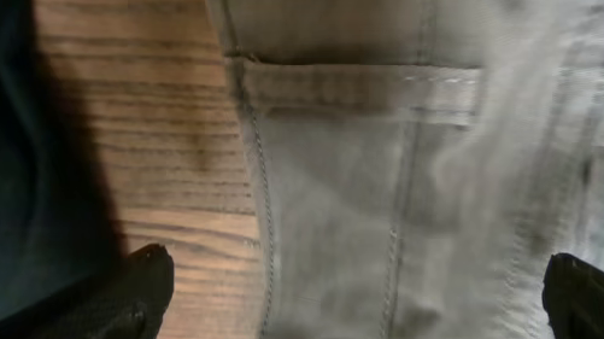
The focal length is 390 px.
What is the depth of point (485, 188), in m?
0.11
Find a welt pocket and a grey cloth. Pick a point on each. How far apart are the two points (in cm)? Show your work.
Welt pocket: at (416, 93), depth ~ 10.1 cm
Grey cloth: at (569, 9), depth ~ 9.4 cm
Gap across the image ~ 4.1 cm
Depth gap = 10.1 - 9.4 = 0.7 cm
Distance = sqrt(gap across the image**2 + depth gap**2) = sqrt(4.1**2 + 0.7**2) = 4.2 cm
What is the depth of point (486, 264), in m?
0.12
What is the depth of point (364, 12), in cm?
9.4
